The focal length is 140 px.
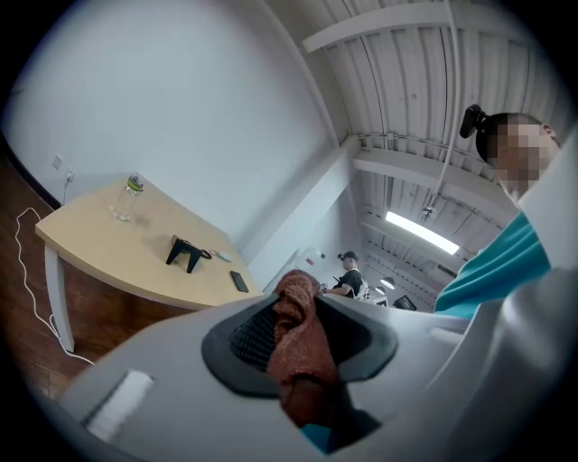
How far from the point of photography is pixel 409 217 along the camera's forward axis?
2117 mm

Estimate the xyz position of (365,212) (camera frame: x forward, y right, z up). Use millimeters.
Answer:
(3170, 1841, 375)

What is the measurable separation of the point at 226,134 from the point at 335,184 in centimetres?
139.4

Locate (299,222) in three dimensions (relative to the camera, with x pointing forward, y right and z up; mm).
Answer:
(1605, 89, 59)

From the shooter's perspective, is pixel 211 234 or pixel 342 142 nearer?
pixel 211 234

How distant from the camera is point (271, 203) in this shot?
5.073ft

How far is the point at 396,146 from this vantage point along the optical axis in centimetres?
138.2

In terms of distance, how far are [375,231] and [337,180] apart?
99.95 inches

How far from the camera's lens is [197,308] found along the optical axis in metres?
0.38

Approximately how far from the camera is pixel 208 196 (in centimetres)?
109.3

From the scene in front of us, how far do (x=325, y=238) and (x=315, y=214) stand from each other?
1.01 metres

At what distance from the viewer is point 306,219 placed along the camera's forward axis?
1662mm

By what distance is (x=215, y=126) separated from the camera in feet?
2.85

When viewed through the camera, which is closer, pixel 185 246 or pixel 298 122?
pixel 185 246

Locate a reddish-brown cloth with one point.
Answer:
(298, 333)

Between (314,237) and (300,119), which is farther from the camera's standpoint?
(314,237)

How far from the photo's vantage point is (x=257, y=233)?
1575mm

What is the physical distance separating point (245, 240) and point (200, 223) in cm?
59.8
